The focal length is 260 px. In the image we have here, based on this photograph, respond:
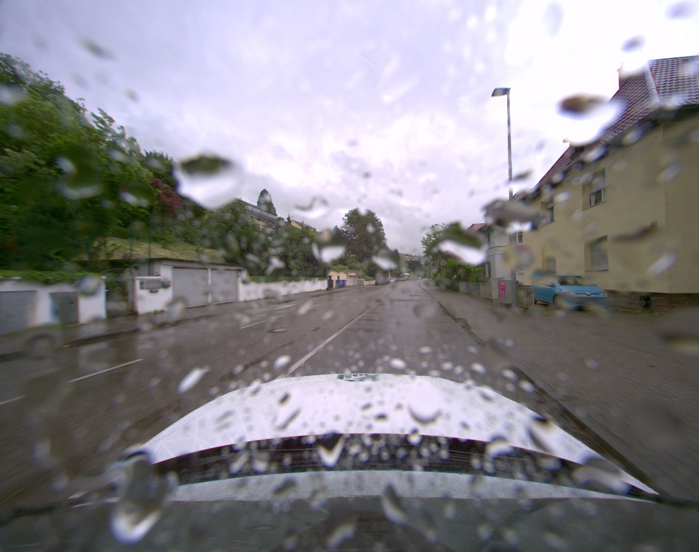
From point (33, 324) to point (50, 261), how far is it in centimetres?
216

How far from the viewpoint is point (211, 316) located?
478 inches

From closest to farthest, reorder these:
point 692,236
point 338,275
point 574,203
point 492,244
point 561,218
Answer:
point 692,236 < point 574,203 < point 561,218 < point 492,244 < point 338,275

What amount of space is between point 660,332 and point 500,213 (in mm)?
22693

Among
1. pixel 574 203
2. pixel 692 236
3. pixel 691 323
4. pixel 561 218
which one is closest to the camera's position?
pixel 691 323

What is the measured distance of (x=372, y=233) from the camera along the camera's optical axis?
74.4 meters

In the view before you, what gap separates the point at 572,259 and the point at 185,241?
37.3 meters

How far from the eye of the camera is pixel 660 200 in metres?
9.05

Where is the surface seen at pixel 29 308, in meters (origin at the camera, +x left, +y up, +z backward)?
(9.82, -1.02, -7.90)

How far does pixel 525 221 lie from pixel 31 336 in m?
25.1

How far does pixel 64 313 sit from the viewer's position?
8.74 meters

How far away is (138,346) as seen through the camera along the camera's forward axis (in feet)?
36.9

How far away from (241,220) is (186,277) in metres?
11.9

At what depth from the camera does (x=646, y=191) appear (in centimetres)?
953

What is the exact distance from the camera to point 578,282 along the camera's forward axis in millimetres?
10305

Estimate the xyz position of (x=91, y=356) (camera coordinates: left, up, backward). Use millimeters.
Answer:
(9499, -2922, -9443)

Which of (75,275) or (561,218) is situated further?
(561,218)

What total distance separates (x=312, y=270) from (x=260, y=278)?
37.4ft

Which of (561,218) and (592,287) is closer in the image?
(592,287)

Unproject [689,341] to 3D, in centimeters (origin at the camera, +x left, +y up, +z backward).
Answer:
(-705, -139, -551)

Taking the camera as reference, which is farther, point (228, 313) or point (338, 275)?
point (338, 275)

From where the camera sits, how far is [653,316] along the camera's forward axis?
28.5 ft

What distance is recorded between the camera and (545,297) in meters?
11.7
